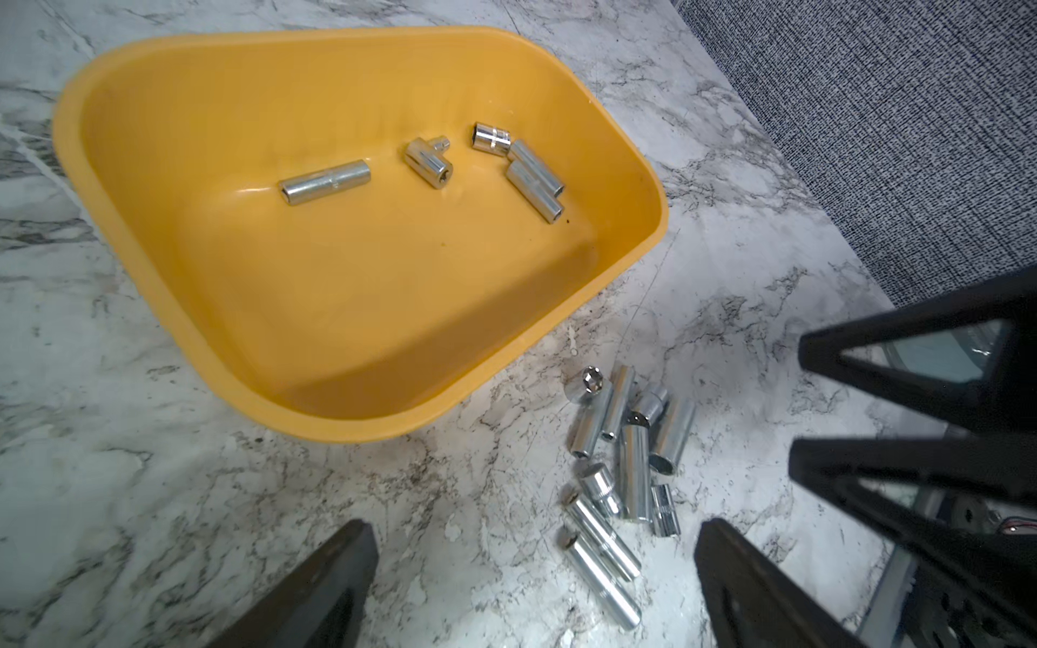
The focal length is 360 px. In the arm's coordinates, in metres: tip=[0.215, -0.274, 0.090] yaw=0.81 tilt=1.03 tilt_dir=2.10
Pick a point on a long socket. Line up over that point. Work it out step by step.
Long socket: pixel (635, 484)
Where the gripper would land: (454, 536)
Error right in the picture ≈ 0.092 m
Error up in the picture ≈ 0.022 m
Picture right, in the arm's axes = (cos(yaw), sin(yaw)) = (cos(0.81), sin(0.81)) = (0.689, 0.724)
Picture up, in the arm's axes = (-sin(yaw), cos(yaw)) = (-0.724, 0.689)
Move = error right × picture right + error up × picture up = 0.092 × (0.689, 0.724) + 0.022 × (-0.724, 0.689) = (0.047, 0.082) m
Goal = tip + move = (0.215, -0.274) + (0.047, 0.082) = (0.262, -0.192) m
Distance to move = √(0.047² + 0.082²) = 0.095 m
Lined up before the move (within 0.02 m)? 0.095 ≥ 0.02, so no
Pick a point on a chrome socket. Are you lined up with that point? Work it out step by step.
Chrome socket: pixel (315, 185)
Where the gripper would land: (454, 536)
Error right in the picture ≈ -0.090 m
Error up in the picture ≈ 0.148 m
Picture right, in the arm's axes = (cos(yaw), sin(yaw)) = (cos(0.81), sin(0.81)) = (0.689, 0.724)
Picture up, in the arm's axes = (-sin(yaw), cos(yaw)) = (-0.724, 0.689)
Move = error right × picture right + error up × picture up = -0.090 × (0.689, 0.724) + 0.148 × (-0.724, 0.689) = (-0.169, 0.037) m
Goal = tip + move = (0.215, -0.274) + (-0.169, 0.037) = (0.046, -0.237) m
Distance to move = √((-0.169)² + 0.037²) = 0.173 m
Lined up (within 0.02 m)? 0.173 ≥ 0.02, so no
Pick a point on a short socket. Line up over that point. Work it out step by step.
Short socket: pixel (491, 140)
Where the gripper would land: (454, 536)
Error right in the picture ≈ -0.001 m
Error up in the picture ≈ 0.223 m
Picture right, in the arm's axes = (cos(yaw), sin(yaw)) = (cos(0.81), sin(0.81)) = (0.689, 0.724)
Picture up, in the arm's axes = (-sin(yaw), cos(yaw)) = (-0.724, 0.689)
Move = error right × picture right + error up × picture up = -0.001 × (0.689, 0.724) + 0.223 × (-0.724, 0.689) = (-0.162, 0.153) m
Goal = tip + move = (0.215, -0.274) + (-0.162, 0.153) = (0.053, -0.121) m
Distance to move = √((-0.162)² + 0.153²) = 0.223 m
Lined up before the move (within 0.02 m)? 0.223 ≥ 0.02, so no
